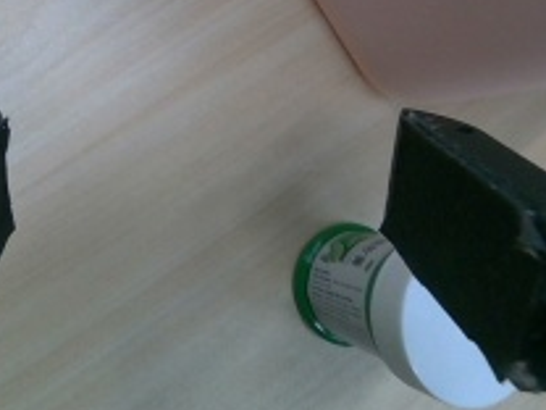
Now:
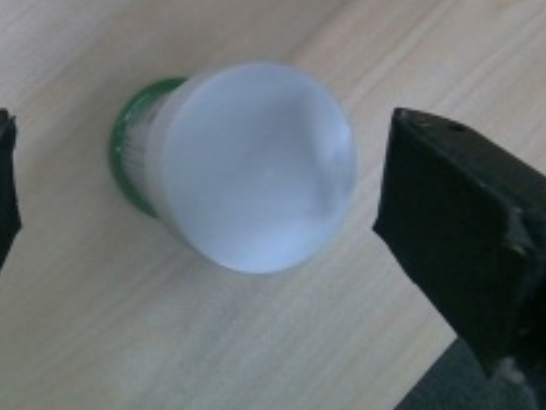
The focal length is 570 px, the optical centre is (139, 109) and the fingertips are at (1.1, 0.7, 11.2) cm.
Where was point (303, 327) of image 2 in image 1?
out of view
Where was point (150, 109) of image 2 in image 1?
[351, 252]
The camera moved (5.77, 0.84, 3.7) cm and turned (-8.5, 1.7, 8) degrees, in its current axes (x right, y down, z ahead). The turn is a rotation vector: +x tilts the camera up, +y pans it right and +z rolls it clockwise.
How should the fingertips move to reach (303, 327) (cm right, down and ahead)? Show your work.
Same point in image 1: out of view, so can't triangulate
Depth ≈ 16.9 cm
Right of the camera = (x - centre x) × depth / focal length = (303 - 139) × 16.9 / 570 = 4.9 cm
Down from the camera = (y - centre y) × depth / focal length = (327 - 109) × 16.9 / 570 = 6.5 cm
Offset = (right, down, depth) - fingertips = (4.9, 6.5, 16.9) - (1.1, 0.7, 11.2) = (3.8, 5.8, 5.7) cm
Between the fingers? no
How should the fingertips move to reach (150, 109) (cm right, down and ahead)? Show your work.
Same point in image 1: (351, 252)
Lens distortion: small
Corrected for the turn = (351, 252) rotated by (8.5, -1.7, -8) degrees = (339, 136)
Disparity in x = 339 - 150 = 189 px
Pixels from centre = 339 - 139 = 200 px
Depth = (focal length × move right - pixels from centre × move ahead) / disparity = (570 × 5.77 - 200 × 3.7) / 189 = (3288.9 - 740) / 189 = 2548.9 / 189 = 13.5 cm
Right of the camera = (x - centre x) × depth / focal length = (150 - 139) × 13.5 / 570 = 0.3 cm
Down from the camera = (y - centre y) × depth / focal length = (109 - 109) × 13.5 / 570 = 0.0 cm
Offset = (right, down, depth) - fingertips = (0.3, 0.0, 13.5) - (1.1, 0.7, 11.2) = (-0.8, -0.7, 2.3) cm
Between the fingers? no
